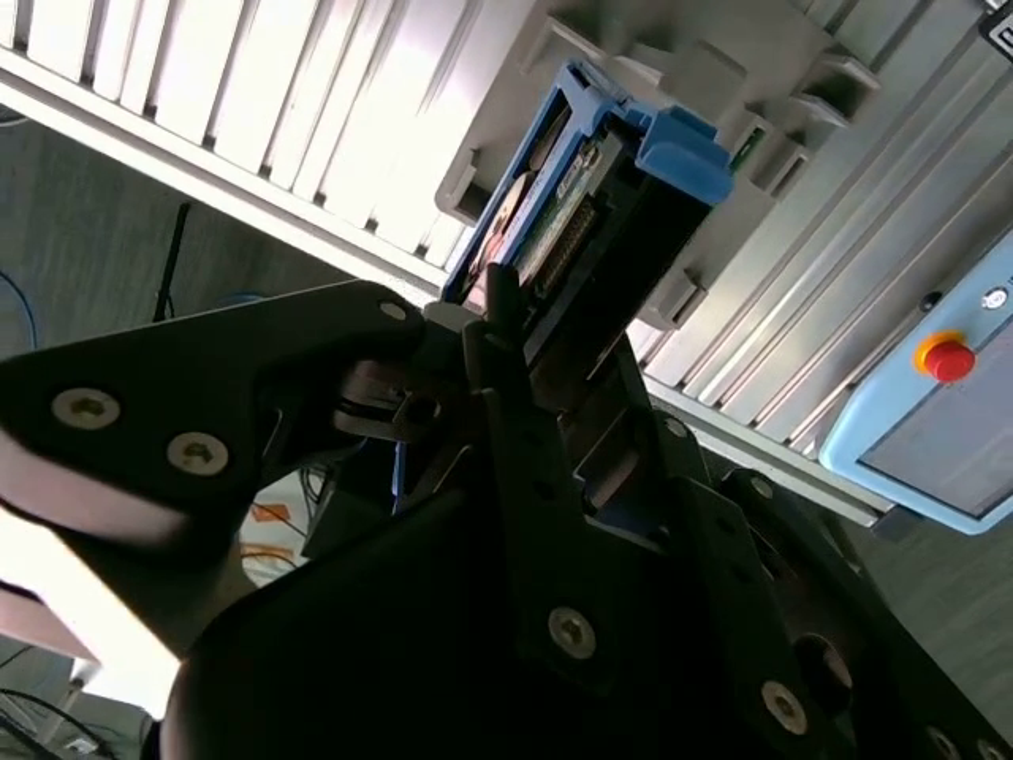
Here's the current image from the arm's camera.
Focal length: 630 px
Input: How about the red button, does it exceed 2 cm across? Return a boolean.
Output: true
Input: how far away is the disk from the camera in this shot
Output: 13.1 cm
